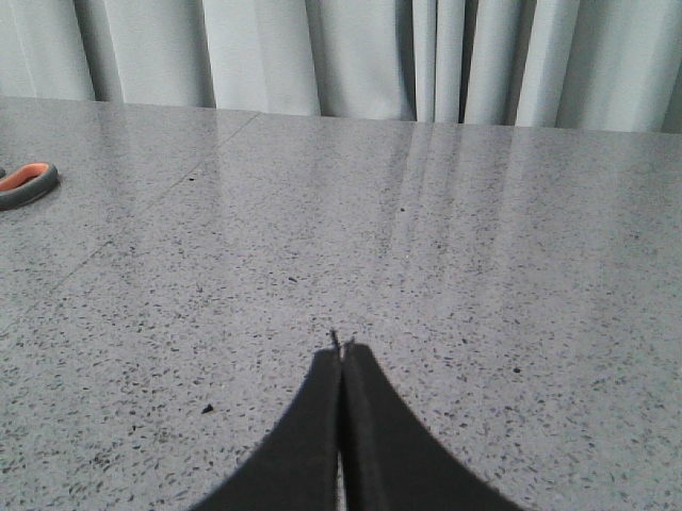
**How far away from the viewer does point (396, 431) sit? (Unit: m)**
I'd estimate 0.079 metres.

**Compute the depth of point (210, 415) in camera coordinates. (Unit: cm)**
Approximately 20.7 centimetres.

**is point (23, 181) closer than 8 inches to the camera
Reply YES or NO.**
NO.

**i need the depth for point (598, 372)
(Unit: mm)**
I'd say 233 millimetres.

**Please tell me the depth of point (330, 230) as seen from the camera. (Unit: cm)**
About 35.3 centimetres.

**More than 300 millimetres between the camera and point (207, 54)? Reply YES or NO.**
YES.

